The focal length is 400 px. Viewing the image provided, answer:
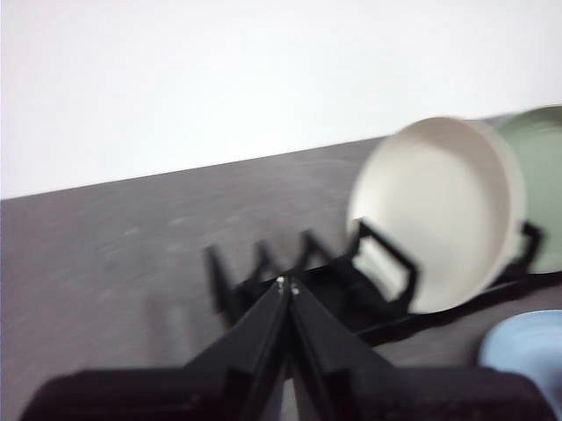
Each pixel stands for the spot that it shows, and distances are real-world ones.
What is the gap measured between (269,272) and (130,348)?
0.163 metres

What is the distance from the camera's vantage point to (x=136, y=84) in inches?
26.63

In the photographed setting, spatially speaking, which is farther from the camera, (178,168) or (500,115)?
(500,115)

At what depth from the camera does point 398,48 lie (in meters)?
0.818

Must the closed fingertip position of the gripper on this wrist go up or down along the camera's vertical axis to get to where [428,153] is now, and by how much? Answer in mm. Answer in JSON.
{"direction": "up", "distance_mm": 89}

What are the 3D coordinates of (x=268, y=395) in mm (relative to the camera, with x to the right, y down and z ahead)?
(-4, 42, 91)

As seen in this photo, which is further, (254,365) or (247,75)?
(247,75)

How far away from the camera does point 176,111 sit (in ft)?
2.361

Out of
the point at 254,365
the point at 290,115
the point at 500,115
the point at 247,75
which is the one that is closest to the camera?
the point at 254,365

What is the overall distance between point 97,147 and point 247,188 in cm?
27.1

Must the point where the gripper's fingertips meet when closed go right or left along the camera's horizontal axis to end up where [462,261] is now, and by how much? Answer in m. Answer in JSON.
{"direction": "right", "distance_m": 0.160}

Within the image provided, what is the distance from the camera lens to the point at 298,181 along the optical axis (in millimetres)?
706

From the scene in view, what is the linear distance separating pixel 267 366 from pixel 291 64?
73.9 cm

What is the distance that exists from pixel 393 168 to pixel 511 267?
0.165 meters

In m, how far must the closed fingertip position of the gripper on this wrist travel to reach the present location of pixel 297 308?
0.027

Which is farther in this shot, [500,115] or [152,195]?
[500,115]

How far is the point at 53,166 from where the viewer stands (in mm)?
683

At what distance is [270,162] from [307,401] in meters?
0.713

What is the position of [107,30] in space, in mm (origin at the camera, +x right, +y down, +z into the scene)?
(-282, -284, 628)

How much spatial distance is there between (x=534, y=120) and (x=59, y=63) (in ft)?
2.222

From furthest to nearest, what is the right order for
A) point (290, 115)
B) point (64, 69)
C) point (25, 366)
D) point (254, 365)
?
point (290, 115) → point (64, 69) → point (25, 366) → point (254, 365)

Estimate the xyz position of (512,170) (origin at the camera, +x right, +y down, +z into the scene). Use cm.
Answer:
(18.3, -3.3, 32.7)

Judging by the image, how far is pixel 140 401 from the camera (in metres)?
0.052

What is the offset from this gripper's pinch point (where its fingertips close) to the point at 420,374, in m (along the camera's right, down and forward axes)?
(0.019, -0.004, -0.077)

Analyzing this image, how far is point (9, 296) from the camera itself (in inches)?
17.86

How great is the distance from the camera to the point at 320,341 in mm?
88

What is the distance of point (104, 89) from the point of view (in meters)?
0.662
